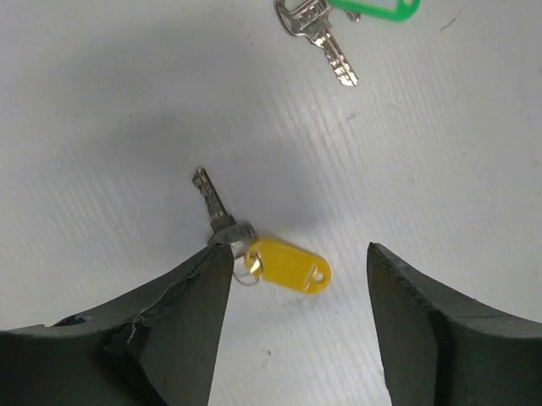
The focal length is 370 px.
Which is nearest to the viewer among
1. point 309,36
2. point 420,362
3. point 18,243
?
point 420,362

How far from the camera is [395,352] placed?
0.101 meters

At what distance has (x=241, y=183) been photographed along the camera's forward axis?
16.9 cm

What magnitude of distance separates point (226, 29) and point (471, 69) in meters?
0.108

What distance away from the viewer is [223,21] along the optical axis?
0.153 m

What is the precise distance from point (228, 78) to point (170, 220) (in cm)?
6.9

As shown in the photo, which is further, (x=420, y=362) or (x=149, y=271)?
(x=149, y=271)

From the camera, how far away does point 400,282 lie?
9.7cm

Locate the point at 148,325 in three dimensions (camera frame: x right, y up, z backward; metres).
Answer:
(-0.024, -0.024, -0.074)

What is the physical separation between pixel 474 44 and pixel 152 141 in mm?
147

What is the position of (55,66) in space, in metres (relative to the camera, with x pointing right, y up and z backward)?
(-0.088, 0.056, -0.158)

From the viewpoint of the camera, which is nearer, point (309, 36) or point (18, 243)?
point (309, 36)

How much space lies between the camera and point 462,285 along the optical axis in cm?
18.2

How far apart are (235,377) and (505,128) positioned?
0.182 meters

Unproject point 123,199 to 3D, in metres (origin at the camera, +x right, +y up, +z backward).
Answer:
(-0.066, 0.002, -0.171)

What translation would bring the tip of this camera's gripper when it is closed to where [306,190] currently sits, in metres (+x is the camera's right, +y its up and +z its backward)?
(0.005, 0.026, -0.021)

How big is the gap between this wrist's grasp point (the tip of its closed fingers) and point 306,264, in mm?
21

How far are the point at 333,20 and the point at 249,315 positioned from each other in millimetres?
141

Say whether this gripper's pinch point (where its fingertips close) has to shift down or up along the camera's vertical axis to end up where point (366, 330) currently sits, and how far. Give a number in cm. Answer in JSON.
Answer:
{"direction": "down", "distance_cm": 4.7}

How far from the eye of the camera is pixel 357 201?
171 millimetres

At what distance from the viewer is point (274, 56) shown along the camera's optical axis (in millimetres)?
156

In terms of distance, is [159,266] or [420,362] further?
[159,266]

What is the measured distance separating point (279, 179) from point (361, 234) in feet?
0.157

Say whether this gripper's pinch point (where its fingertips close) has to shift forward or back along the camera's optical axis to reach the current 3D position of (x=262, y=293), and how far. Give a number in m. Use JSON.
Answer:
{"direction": "forward", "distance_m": 0.034}

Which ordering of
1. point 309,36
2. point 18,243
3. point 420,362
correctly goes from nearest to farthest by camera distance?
point 420,362
point 309,36
point 18,243

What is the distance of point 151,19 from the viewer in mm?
153

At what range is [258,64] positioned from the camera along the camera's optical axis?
6.17 inches
